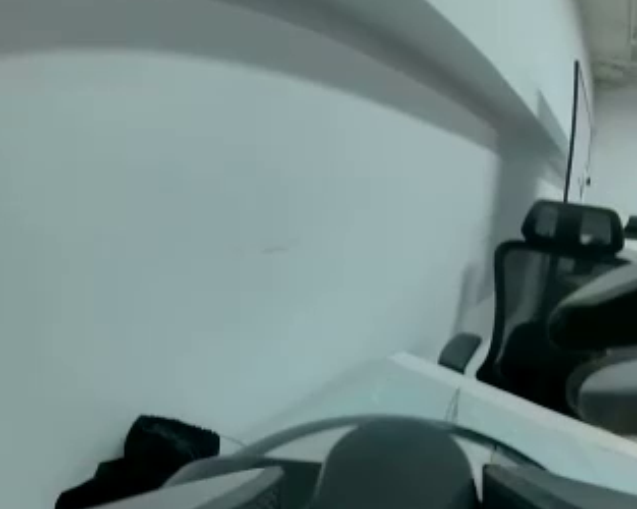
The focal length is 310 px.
| pixel (214, 438) z distance from camera | 17.5 inches |
| depth to pixel (540, 72) | 38.6 inches |
| more distant of pixel (279, 127) / pixel (519, 204) | pixel (519, 204) |
| line length pixel (519, 204) to pixel (540, 72) | 28.8 inches |
